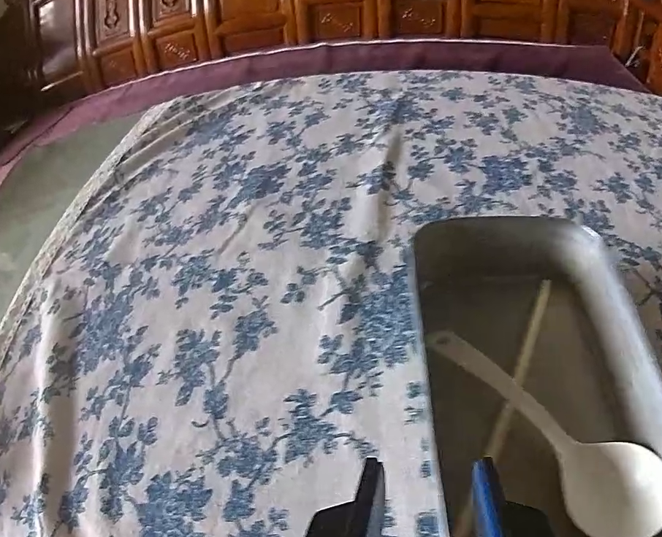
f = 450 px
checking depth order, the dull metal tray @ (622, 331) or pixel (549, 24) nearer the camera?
the dull metal tray @ (622, 331)
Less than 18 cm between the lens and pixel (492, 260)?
no
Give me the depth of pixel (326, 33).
114.3 cm
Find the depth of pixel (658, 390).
16.8 cm
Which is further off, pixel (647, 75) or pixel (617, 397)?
pixel (647, 75)
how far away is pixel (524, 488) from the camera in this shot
19.3 cm
